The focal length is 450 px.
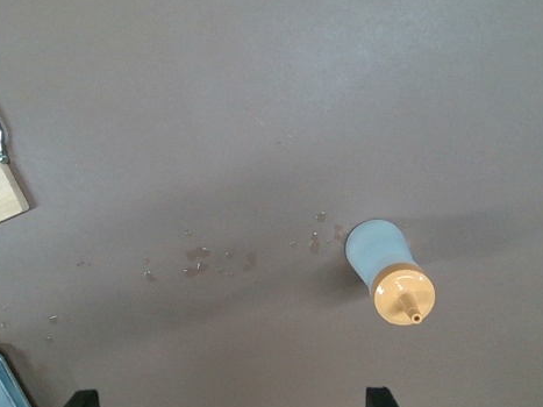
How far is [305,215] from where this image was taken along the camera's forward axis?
0.55 meters

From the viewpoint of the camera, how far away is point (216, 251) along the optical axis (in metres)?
0.56

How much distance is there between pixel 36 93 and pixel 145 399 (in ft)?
1.39

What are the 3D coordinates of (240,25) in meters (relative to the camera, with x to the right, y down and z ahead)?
(-0.035, -0.196, 0.507)

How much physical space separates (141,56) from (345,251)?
33.1cm

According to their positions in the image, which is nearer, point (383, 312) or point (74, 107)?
point (383, 312)

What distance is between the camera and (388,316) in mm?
401

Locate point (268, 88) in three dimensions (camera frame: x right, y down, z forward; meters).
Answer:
(-0.004, -0.129, 0.519)

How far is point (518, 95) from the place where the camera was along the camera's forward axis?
19.97 inches

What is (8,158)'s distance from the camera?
54.6 centimetres

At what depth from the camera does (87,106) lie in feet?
1.75

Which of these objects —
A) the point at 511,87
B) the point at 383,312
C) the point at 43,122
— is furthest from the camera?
the point at 43,122

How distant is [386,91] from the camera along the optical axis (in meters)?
0.51

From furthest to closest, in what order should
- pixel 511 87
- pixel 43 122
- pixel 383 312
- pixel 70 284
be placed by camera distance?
pixel 70 284 → pixel 43 122 → pixel 511 87 → pixel 383 312

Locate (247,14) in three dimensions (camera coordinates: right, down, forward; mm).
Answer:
(-27, -206, 504)

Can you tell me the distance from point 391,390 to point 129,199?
0.42m

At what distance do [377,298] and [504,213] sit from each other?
0.23m

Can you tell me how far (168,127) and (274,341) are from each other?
0.30 m

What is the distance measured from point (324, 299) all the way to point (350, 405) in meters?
0.16

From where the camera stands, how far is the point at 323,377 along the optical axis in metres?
0.59

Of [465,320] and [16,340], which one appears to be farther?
[16,340]

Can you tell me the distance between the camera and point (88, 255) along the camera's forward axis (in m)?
0.57

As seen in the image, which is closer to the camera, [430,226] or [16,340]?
[430,226]
